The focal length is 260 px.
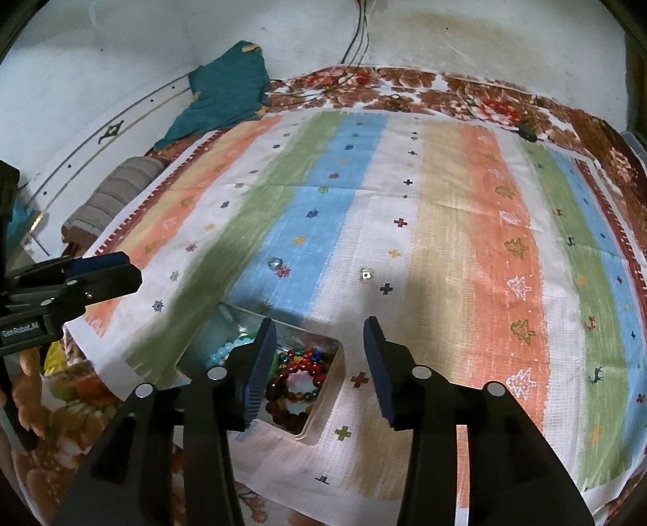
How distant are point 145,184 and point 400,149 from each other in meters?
0.727

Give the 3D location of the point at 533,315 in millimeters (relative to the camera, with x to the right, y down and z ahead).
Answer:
(270, 67, 240)

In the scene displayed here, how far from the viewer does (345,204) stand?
1.341ft

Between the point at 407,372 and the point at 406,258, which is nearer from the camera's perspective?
the point at 407,372

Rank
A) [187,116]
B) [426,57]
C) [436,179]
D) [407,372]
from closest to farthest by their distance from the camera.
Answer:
1. [407,372]
2. [436,179]
3. [426,57]
4. [187,116]

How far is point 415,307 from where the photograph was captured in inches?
11.10

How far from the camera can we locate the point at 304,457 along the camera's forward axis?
7.35 inches

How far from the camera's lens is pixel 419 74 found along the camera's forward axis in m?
0.698

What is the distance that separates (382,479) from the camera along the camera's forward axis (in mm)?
159

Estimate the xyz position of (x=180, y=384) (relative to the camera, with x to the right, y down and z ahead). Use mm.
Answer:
(-173, 146, 248)

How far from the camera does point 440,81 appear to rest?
2.169ft

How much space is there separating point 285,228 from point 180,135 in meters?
0.757

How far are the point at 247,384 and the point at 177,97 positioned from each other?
4.482 ft

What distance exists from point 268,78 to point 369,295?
1.105 meters

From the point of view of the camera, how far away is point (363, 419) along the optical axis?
8.19 inches

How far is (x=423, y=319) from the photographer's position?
27.1 cm

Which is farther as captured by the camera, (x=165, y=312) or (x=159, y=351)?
(x=165, y=312)
